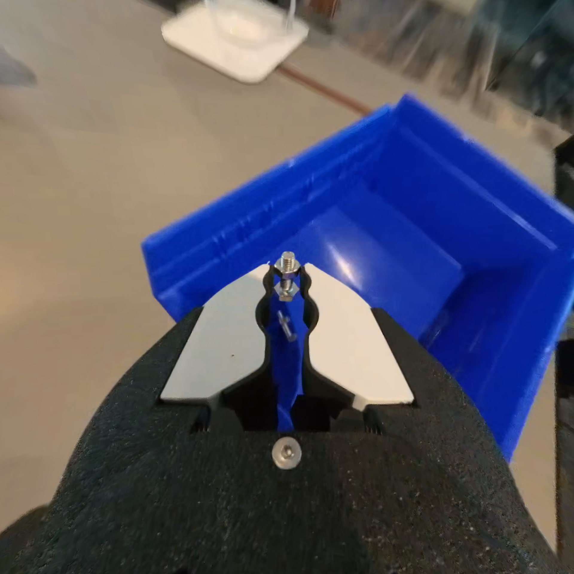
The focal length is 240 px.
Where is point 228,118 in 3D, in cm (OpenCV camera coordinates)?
(-7.8, -22.7, 32.5)

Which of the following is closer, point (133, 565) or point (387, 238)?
point (133, 565)

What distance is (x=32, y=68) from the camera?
0.965 feet

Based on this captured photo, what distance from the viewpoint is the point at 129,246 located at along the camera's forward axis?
0.235 metres

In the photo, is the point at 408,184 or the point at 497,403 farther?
the point at 408,184

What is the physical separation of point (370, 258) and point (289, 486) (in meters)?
0.261

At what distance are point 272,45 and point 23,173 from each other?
40.8cm

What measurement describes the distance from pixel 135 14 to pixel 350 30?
7.496 ft

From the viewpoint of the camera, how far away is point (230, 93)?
13.54 inches

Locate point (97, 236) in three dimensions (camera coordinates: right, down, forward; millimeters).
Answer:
(-183, -49, 233)

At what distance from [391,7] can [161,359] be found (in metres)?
3.447

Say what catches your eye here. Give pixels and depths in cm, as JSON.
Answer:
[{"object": "bin", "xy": [404, 198], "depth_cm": 29.4}, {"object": "bolt", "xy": [286, 279], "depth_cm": 13.6}]

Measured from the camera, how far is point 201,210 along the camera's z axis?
0.476 feet

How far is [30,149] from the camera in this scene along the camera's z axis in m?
0.254

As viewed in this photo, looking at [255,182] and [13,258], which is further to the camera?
[13,258]

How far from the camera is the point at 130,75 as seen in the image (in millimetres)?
321

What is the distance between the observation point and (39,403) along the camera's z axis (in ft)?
0.586

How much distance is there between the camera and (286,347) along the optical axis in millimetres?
225
